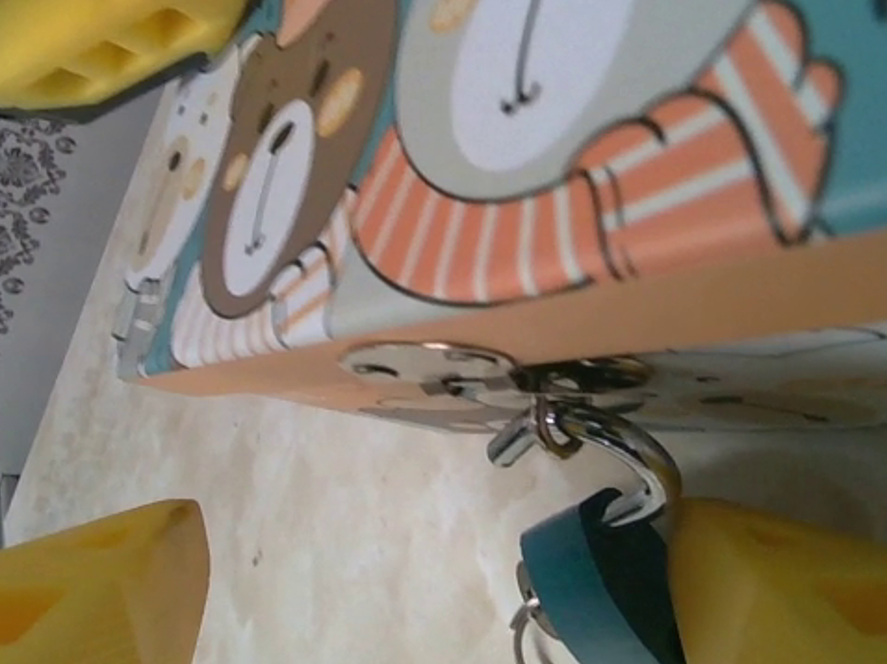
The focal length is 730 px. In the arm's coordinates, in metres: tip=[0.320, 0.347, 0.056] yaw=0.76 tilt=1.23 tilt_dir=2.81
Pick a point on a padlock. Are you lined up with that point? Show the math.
Padlock: at (605, 592)
Where the gripper would land, going straight down: (536, 549)
Offset right in the picture ~ 0.011 m
Offset up in the picture ~ -0.007 m
Picture right, in the arm's axes = (cos(yaw), sin(yaw)) = (cos(0.76), sin(0.76)) = (0.725, 0.689)
Picture up, in the arm's axes = (-sin(yaw), cos(yaw)) = (-0.689, 0.725)
Move = offset right * picture right + offset up * picture up = 0.011 * (0.725, 0.689) + (-0.007) * (-0.689, 0.725) = (0.013, 0.003) m
New position = tip + move = (0.320, 0.347) + (0.013, 0.003) = (0.333, 0.350) m
Length of the move = sqrt(0.013**2 + 0.003**2) = 0.013 m
Lined up (within 0.02 m)? 0.013 < 0.02, so yes
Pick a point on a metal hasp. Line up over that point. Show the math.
Metal hasp: at (453, 366)
Where the gripper would land, going straight down: (536, 549)
Offset right in the picture ~ 0.024 m (as if seen from straight overhead; perspective puts the point's pixel left of the landing spot)
Offset up in the picture ~ 0.011 m
Picture right, in the arm's axes = (cos(yaw), sin(yaw)) = (cos(0.76), sin(0.76)) = (0.725, 0.689)
Picture up, in the arm's axes = (-sin(yaw), cos(yaw)) = (-0.689, 0.725)
Move = offset right * picture right + offset up * picture up = 0.024 * (0.725, 0.689) + 0.011 * (-0.689, 0.725) = (0.010, 0.025) m
New position = tip + move = (0.320, 0.347) + (0.010, 0.025) = (0.330, 0.372) m
Length of the move = sqrt(0.010**2 + 0.025**2) = 0.027 m
Lined up before the move (within 0.02 m)? 0.027 >= 0.02, so no
